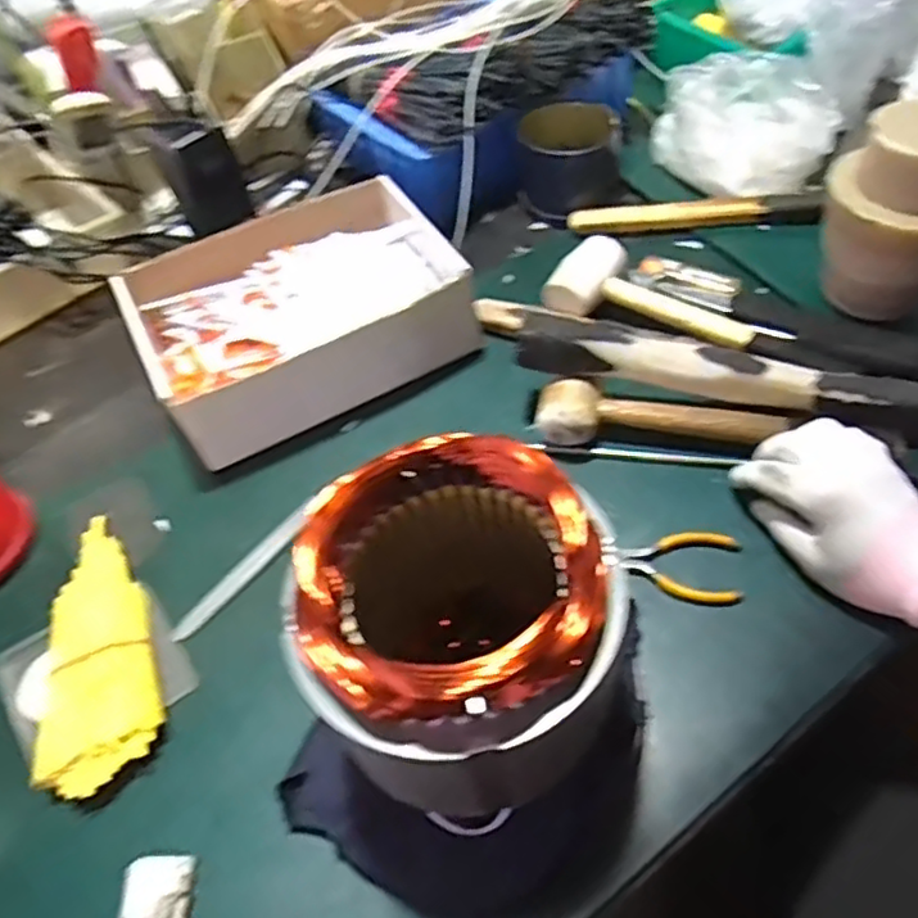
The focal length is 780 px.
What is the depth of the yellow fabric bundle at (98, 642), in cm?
49.7
